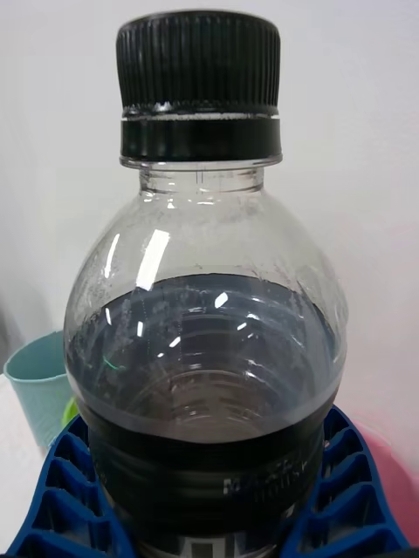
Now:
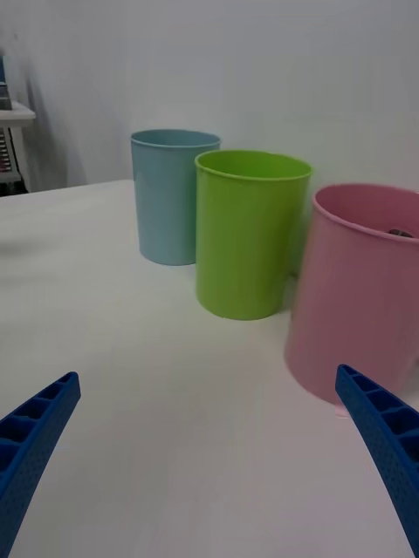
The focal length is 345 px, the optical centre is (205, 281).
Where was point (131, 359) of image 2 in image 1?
out of view
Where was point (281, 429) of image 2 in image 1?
out of view
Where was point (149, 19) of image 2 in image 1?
[40, 208]
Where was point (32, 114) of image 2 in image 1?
out of view
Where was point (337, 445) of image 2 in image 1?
out of view
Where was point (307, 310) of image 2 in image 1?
out of view
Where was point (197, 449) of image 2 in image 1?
out of view
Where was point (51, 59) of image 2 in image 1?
out of view
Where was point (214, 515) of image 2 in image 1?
out of view
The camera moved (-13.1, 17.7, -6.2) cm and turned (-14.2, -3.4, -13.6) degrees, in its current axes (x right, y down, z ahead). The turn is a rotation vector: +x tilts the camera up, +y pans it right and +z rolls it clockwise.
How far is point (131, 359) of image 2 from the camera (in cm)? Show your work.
In image 1: out of view, so can't triangulate
Estimated depth: about 45.2 cm
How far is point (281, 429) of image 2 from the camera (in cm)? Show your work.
In image 1: out of view, so can't triangulate
Estimated depth: about 37.6 cm
